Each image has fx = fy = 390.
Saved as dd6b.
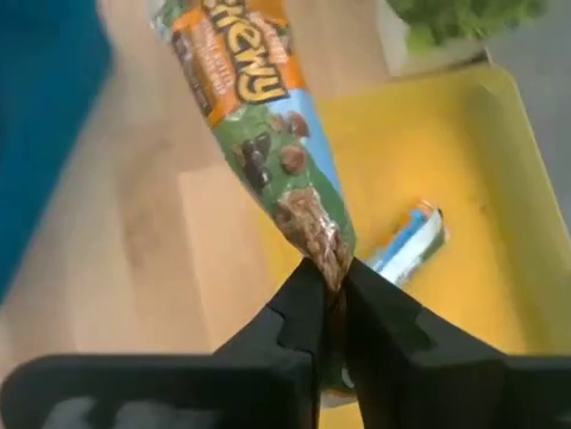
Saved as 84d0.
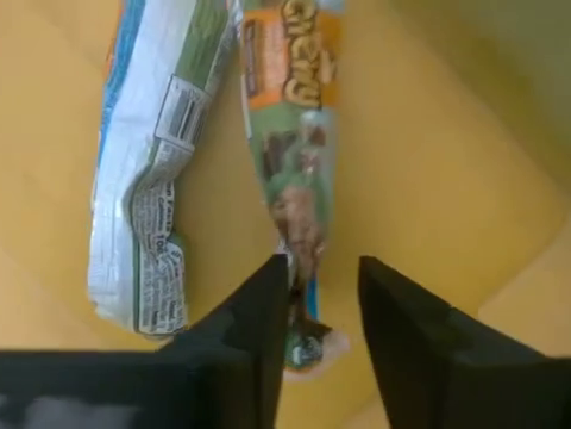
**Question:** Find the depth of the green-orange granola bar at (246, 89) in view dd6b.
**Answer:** 9.3 cm

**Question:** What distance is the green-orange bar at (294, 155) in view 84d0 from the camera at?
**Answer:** 10.1 cm

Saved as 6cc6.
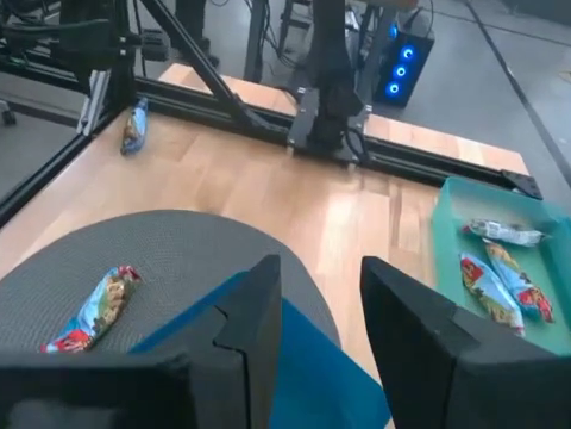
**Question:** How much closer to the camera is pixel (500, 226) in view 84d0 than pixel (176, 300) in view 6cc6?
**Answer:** 28.6 cm

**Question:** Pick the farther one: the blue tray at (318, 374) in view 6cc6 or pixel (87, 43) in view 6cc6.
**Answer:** pixel (87, 43) in view 6cc6

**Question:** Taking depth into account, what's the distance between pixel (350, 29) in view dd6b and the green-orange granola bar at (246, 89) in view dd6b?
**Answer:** 26.8 cm

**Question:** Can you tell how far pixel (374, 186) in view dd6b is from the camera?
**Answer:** 30.0 cm

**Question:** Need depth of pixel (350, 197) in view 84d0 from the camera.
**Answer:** 13.5 cm

